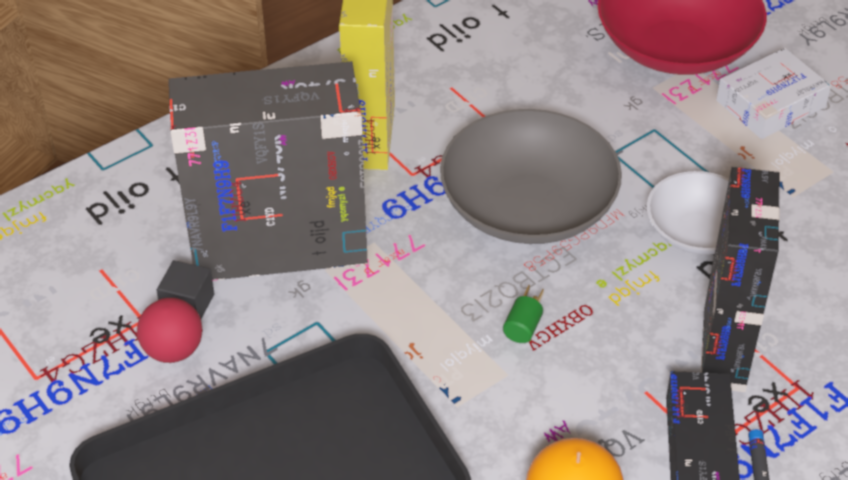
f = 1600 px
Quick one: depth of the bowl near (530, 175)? Around 1.50 metres.
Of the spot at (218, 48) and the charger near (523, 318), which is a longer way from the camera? The spot at (218, 48).
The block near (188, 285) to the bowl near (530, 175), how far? Around 0.34 metres.
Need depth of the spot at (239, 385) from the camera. Around 1.31 metres.
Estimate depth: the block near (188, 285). Around 1.37 metres.
